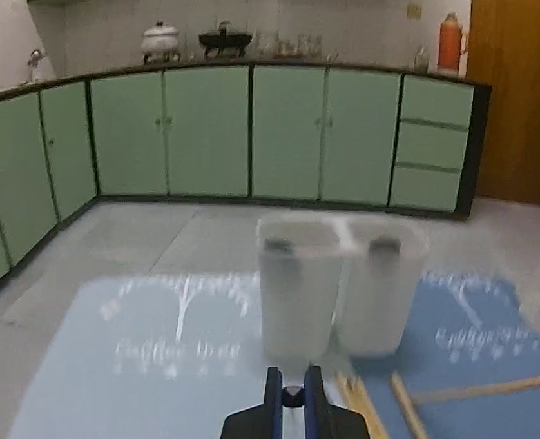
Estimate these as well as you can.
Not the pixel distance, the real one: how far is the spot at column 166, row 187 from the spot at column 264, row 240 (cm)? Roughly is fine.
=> 192
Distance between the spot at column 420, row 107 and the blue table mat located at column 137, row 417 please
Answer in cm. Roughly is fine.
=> 187
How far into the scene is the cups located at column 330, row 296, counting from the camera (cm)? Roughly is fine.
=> 34
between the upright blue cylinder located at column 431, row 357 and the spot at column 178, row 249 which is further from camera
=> No upright blue cylinder in this image.
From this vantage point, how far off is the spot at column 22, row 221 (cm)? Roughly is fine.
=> 152
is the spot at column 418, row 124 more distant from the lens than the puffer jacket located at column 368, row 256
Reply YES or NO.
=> Can't see any puffer jacket.
